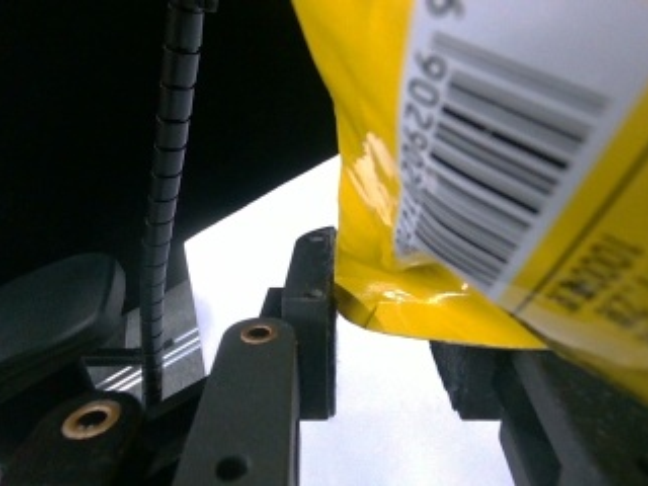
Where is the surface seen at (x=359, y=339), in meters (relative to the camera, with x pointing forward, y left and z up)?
(0.258, -0.021, -0.056)

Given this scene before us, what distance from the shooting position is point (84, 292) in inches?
10.87

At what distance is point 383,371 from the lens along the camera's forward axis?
23.7 cm

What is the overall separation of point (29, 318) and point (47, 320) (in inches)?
0.55

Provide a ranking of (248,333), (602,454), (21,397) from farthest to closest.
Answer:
(21,397) > (248,333) > (602,454)

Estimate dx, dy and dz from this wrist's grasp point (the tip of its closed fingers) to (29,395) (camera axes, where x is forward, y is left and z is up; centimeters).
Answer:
(16.7, 19.6, -8.8)

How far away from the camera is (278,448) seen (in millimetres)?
52

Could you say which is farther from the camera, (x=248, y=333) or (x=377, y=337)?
(x=377, y=337)

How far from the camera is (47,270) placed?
0.304m

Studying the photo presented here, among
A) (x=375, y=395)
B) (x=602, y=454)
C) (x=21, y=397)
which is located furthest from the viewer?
(x=21, y=397)

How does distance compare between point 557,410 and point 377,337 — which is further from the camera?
point 377,337

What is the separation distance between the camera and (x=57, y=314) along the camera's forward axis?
26.4 centimetres

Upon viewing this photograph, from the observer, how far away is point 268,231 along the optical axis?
366 millimetres

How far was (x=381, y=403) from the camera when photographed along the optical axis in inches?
8.85

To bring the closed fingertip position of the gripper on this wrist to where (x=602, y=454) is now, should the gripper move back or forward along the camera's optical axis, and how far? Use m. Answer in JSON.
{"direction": "back", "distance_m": 0.061}

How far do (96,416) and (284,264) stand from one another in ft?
0.878

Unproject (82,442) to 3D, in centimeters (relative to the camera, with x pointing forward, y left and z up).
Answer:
(5.6, 3.0, -2.5)

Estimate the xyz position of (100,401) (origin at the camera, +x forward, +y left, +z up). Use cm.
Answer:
(6.3, 3.1, -2.2)

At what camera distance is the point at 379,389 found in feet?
0.757

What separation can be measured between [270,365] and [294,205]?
0.314 metres

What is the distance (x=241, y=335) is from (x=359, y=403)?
0.174m

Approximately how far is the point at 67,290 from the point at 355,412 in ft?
0.631

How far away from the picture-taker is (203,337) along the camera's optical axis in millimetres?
316

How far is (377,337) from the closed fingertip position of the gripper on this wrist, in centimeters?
15.0

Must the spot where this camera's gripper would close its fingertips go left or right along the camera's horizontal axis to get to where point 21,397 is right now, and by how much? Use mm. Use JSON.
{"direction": "left", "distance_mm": 198}

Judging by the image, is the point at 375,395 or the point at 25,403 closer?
the point at 375,395
